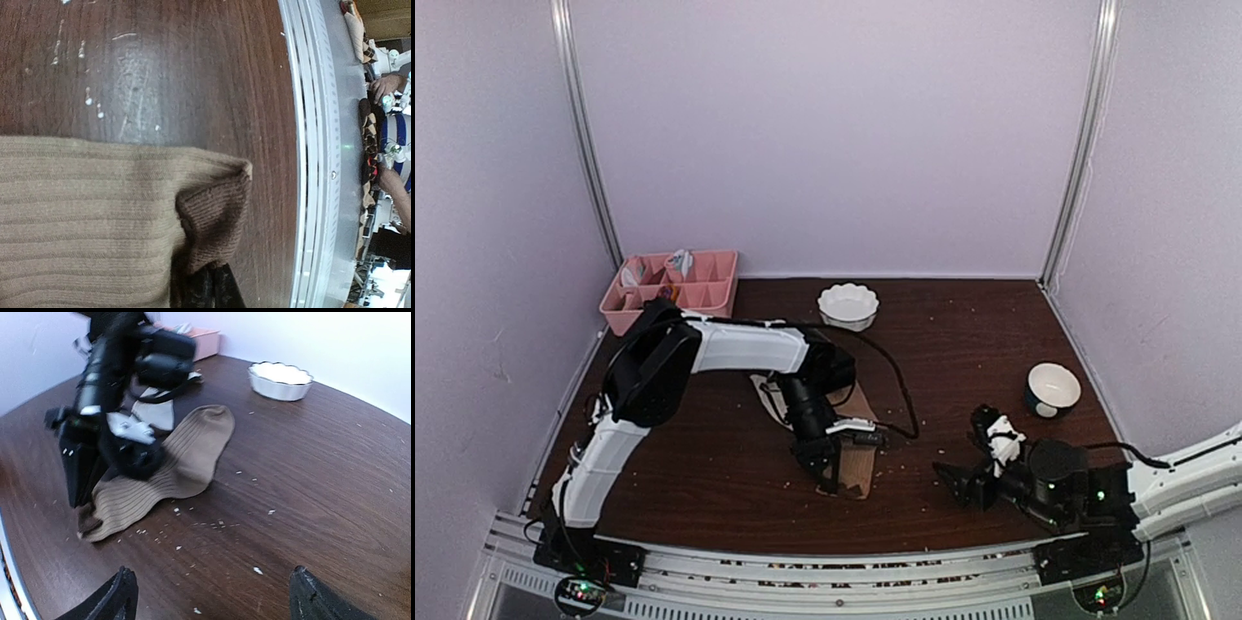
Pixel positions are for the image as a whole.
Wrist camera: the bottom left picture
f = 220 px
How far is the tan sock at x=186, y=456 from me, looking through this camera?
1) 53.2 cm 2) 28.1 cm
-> 2) 28.1 cm
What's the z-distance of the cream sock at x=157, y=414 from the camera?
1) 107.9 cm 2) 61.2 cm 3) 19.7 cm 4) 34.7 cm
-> 4) 34.7 cm
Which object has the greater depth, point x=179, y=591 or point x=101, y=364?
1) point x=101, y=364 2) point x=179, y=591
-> 1) point x=101, y=364
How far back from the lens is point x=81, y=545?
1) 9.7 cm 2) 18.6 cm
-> 2) 18.6 cm
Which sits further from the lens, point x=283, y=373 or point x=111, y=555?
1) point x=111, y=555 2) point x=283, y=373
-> 2) point x=283, y=373
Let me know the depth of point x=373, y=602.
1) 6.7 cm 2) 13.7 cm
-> 2) 13.7 cm
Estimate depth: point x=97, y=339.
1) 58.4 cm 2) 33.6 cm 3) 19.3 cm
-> 3) 19.3 cm
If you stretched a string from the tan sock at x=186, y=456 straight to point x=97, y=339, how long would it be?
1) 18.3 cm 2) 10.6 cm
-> 1) 18.3 cm
